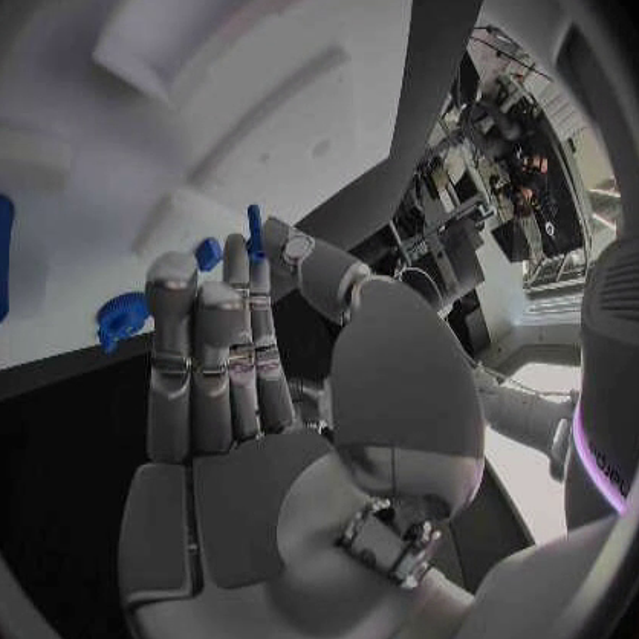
### depth from camera for the surface at [115, 259]
A. 0.100 m
B. 0.472 m
C. 0.218 m
A

### How far away does the surface at [213, 135] sit from the point where this was shot?
A. 0.337 m
B. 0.169 m
C. 0.085 m
D. 0.043 m
C

### Work out how far the surface at [248, 109] is from the camera's viewpoint.
A. 0.039 m
B. 0.083 m
B

### Estimate the distance from the camera to the surface at [415, 145].
A. 0.233 m
B. 0.366 m
C. 0.149 m
D. 0.095 m
A

